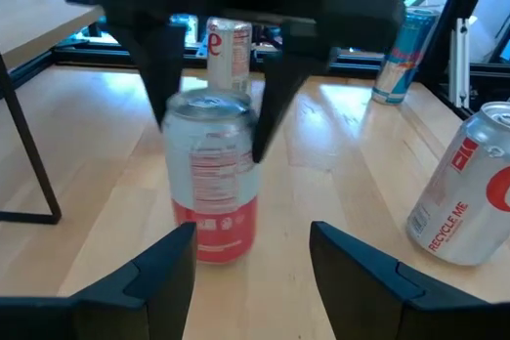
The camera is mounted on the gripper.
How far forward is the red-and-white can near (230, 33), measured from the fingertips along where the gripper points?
0.387 m
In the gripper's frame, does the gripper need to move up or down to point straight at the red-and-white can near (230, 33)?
up
